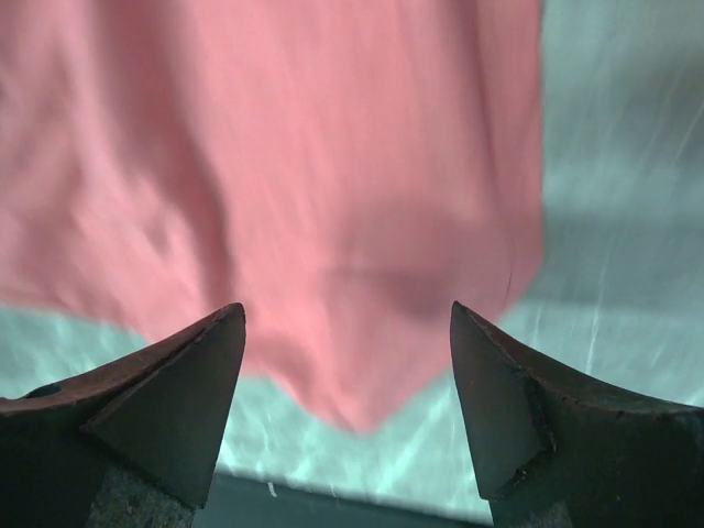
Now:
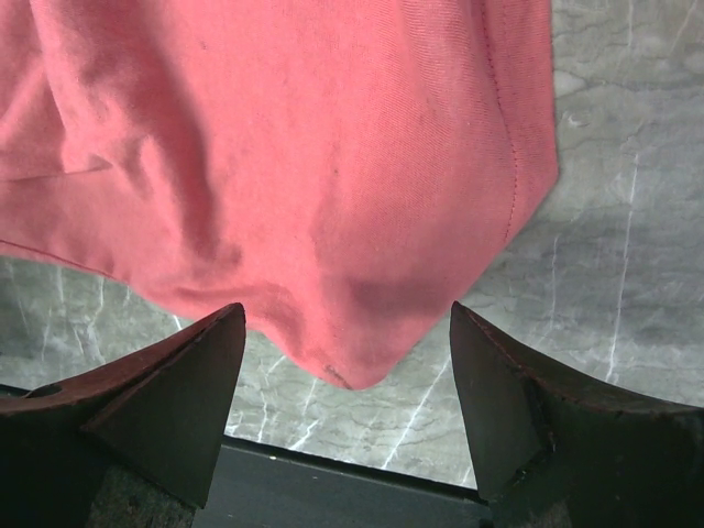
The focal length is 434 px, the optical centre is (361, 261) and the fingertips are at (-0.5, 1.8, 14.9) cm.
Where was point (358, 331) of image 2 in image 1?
[362, 375]
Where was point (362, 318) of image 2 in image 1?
[367, 363]
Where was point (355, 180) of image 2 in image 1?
[366, 247]
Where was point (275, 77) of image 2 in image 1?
[295, 156]
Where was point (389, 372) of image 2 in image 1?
[388, 414]
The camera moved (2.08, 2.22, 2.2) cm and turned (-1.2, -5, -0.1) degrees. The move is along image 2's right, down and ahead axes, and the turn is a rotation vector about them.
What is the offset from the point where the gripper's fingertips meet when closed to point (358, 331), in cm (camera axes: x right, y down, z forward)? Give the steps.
Same point in image 1: (362, 375)
Lens distortion: small
Without the rotation = (362, 375) rotated by (1.2, 5, 0.1) degrees = (400, 366)
Disparity in x = 400 - 358 = 42 px
Pixels from centre = 400 - 361 = 39 px
Depth = (focal length × move right - pixels from centre × move ahead) / disparity = (434 × 2.08 - 39 × 2.2) / 42 = (902.72 - 85.8) / 42 = 816.92 / 42 = 19.5 cm
Right of the camera = (x - centre x) × depth / focal length = (358 - 361) × 19.5 / 434 = -0.1 cm
Down from the camera = (y - centre y) × depth / focal length = (331 - 261) × 19.5 / 434 = 3.1 cm
From the fingertips = (right, down, depth) - fingertips = (-0.1, 3.1, 19.5) - (-0.5, 1.8, 14.9) = (0.4, 1.3, 4.6) cm
Would closing now pinch that exact spot? no
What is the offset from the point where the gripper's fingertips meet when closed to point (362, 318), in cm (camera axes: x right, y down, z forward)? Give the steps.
Same point in image 1: (367, 363)
Lens distortion: small
Without the rotation = (367, 363) rotated by (1.2, 5, 0.1) degrees = (405, 354)
Disparity in x = 405 - 362 = 43 px
Pixels from centre = 405 - 361 = 44 px
Depth = (focal length × move right - pixels from centre × move ahead) / disparity = (434 × 2.08 - 44 × 2.2) / 43 = (902.72 - 96.8) / 43 = 805.92 / 43 = 18.7 cm
Right of the camera = (x - centre x) × depth / focal length = (362 - 361) × 18.7 / 434 = 0.0 cm
Down from the camera = (y - centre y) × depth / focal length = (318 - 261) × 18.7 / 434 = 2.5 cm
From the fingertips = (right, down, depth) - fingertips = (0.0, 2.5, 18.7) - (-0.5, 1.8, 14.9) = (0.5, 0.7, 3.8) cm
Would closing now pinch that exact spot? no
